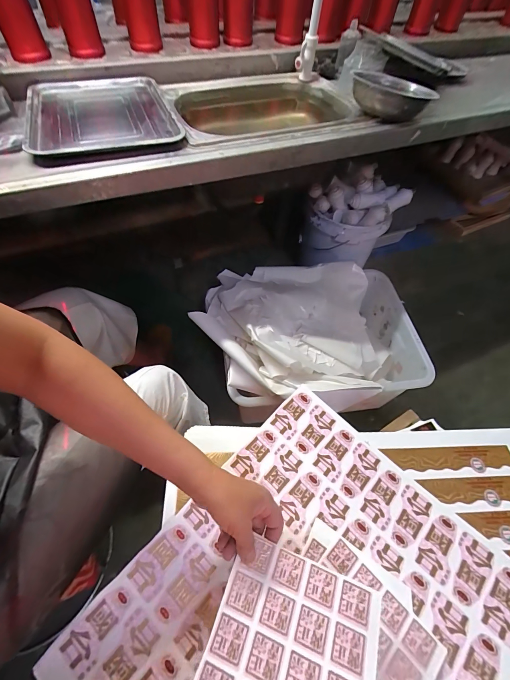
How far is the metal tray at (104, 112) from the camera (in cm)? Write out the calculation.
Opposite edges: (23, 141), (184, 129)
Real size ~ 34.7 cm
Apparent size = sqrt((184 - 23)**2 + (141 - 129)**2) = 161 px
Focal length ~ 310 px
Depth = focal length * real size / apparent size = 310 * 34.7 / 161 = 66.8 cm
